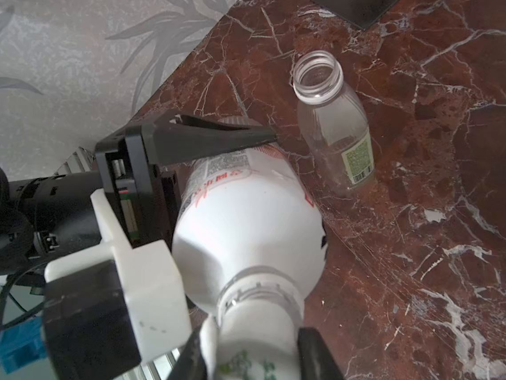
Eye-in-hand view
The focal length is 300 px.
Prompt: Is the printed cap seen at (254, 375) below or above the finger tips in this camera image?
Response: The printed cap seen at (254, 375) appears below the finger tips in the camera image.

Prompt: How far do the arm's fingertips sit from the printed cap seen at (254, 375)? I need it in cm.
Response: Distance is 1.6 centimetres.

